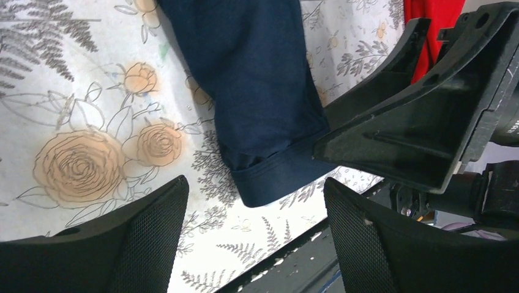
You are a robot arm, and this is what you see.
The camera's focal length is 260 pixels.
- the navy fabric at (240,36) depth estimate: 6.1 in
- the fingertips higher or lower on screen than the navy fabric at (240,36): lower
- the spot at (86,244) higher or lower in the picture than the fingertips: lower
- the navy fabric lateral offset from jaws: left 0.4 in
